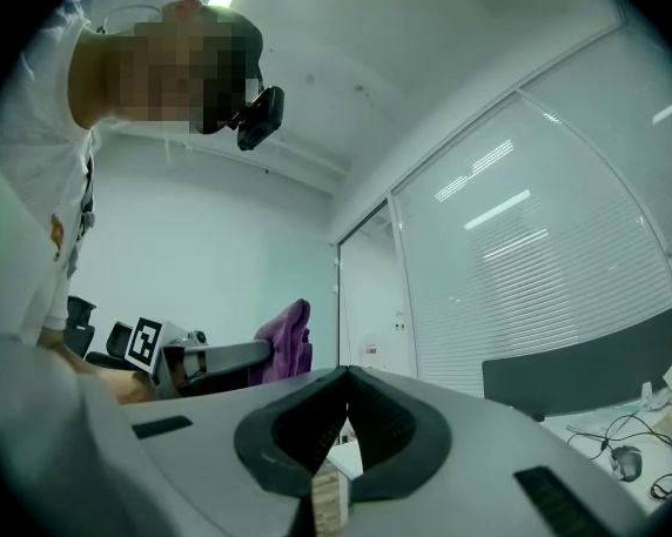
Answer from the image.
Who's farther from the camera here, pixel (241, 280) or pixel (390, 281)?
=> pixel (390, 281)
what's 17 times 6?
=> 17 times 6 is 102.
Which is nearer to the camera, would you say: pixel (412, 264) or the cloth near (284, 341)?
=> cloth near (284, 341)
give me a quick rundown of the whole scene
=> It's a wide fisheye view of a white-walled office with a glass partition and blinds on the right, and dark gripper jaws at the bottom centre. On the left, a person in a white top with a blurred face and a black device on their head is near a second device with a black-and-white square marker, and something purple is at its end. On the right is a white desk with a mouse, cables and a dark panel.
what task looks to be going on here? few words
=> Probably handling a purple cloth with hand-held grippers
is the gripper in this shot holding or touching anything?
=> I can't tell for sure, but there's a small light-coloured ridged piece right at the jaws near the bottom of the frame.
Depth comparison between pixel (335, 132) and pixel (236, 273): which is farther?
=> pixel (335, 132)
